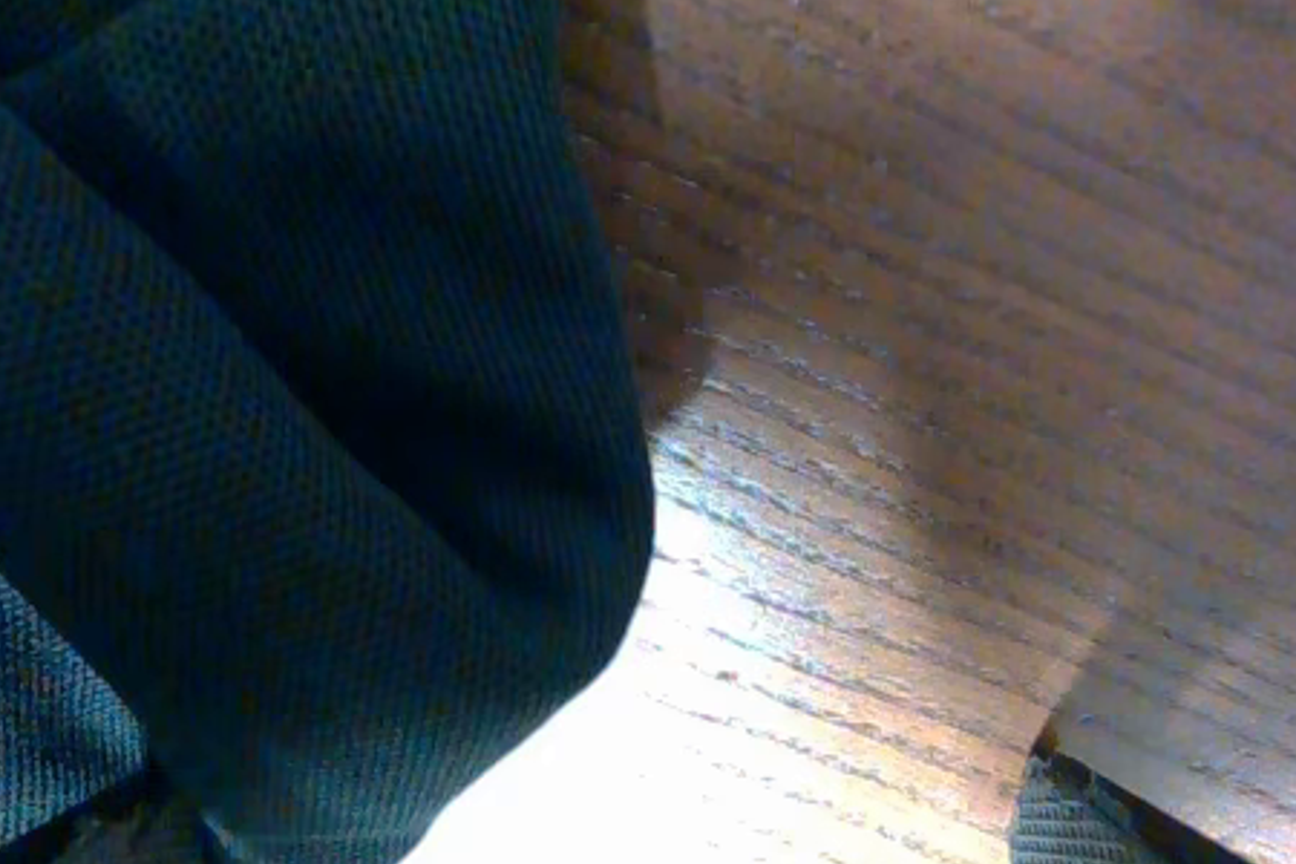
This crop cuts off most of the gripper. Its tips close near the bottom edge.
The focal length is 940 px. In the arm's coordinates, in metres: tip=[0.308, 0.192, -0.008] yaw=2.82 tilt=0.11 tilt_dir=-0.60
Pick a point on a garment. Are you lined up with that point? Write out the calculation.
Garment: at (171, 462)
Going straight down, the gripper lands at: (608, 784)
Error right in the image ≈ -0.032 m
Error up in the image ≈ 0.043 m
Image right, in the arm's axes = (cos(yaw), sin(yaw)) = (cos(2.82), sin(2.82)) = (-0.949, 0.316)
Image up, in the arm's axes = (-sin(yaw), cos(yaw)) = (-0.316, -0.949)
Move = error right × image right + error up × image up = -0.032 × (-0.949, 0.316) + 0.043 × (-0.316, -0.949) = (0.017, -0.051) m
New position = tip + move = (0.308, 0.192) + (0.017, -0.051) = (0.325, 0.141) m
Length of the move = √(0.017² + (-0.051)²) = 0.054 m
Lined up (within 0.02 m)? 0.054 ≥ 0.02, so no
